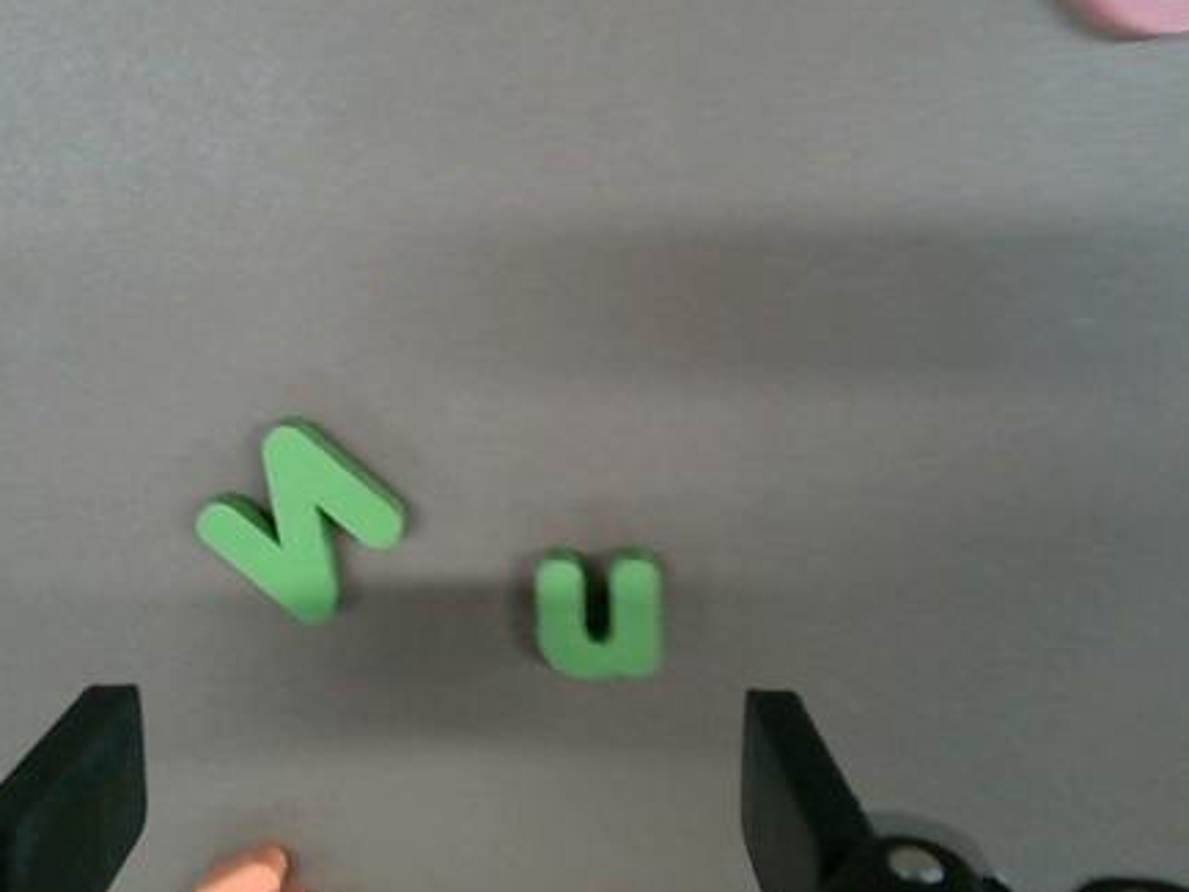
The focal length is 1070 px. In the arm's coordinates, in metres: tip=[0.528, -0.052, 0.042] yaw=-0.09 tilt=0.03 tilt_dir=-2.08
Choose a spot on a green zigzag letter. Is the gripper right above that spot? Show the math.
Green zigzag letter: at (319, 489)
Spot straight below the gripper: (461, 628)
Gap right in the image ~ -0.026 m
Gap up in the image ~ 0.031 m
Image right, in the arm's axes = (cos(yaw), sin(yaw)) = (cos(-0.09), sin(-0.09)) = (0.996, -0.090)
Image up, in the arm's axes = (-sin(yaw), cos(yaw)) = (0.090, 0.996)
Move = gap right * image right + gap up * image up = -0.026 * (0.996, -0.090) + 0.031 * (0.090, 0.996) = (-0.023, 0.033) m
Target = tip + move = (0.528, -0.052) + (-0.023, 0.033) = (0.505, -0.019) m
Distance to move = sqrt((-0.023)**2 + 0.033**2) = 0.040 m
Lined up (within 0.02 m)? 0.040 >= 0.02, so no
